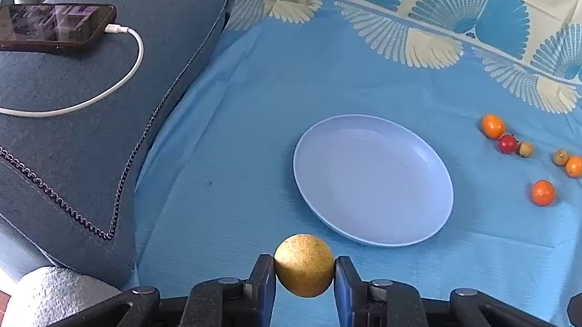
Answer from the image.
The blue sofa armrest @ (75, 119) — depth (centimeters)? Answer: 27.8
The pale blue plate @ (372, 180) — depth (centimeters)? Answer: 46.3
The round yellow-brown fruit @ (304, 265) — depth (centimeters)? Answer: 13.2
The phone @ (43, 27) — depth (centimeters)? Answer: 29.3
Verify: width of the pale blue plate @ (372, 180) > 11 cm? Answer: yes
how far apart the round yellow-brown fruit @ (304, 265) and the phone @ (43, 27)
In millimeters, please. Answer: 347
